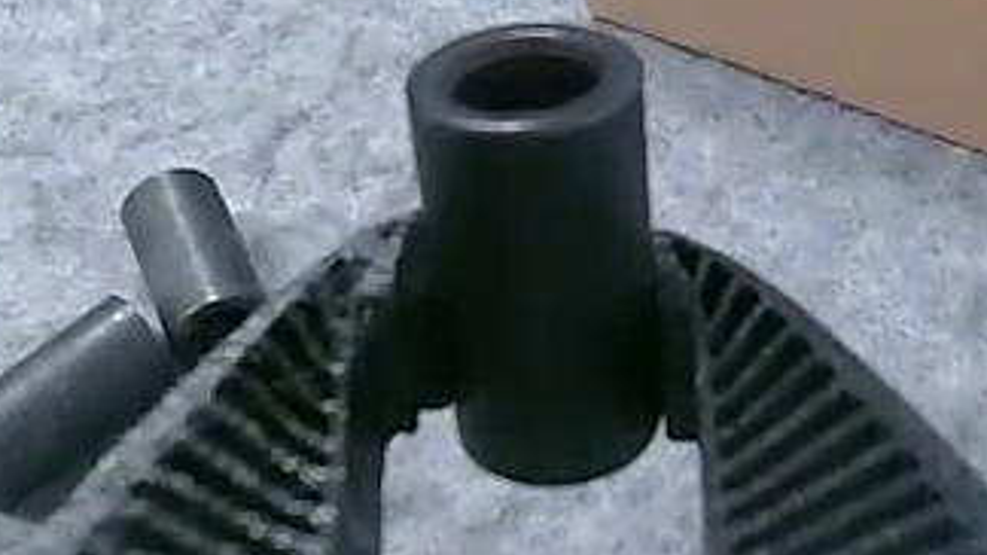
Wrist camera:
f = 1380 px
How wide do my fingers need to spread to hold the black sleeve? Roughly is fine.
2 cm
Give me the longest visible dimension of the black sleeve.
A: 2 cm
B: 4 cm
B
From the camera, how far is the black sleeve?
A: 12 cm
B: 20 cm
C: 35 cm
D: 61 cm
A
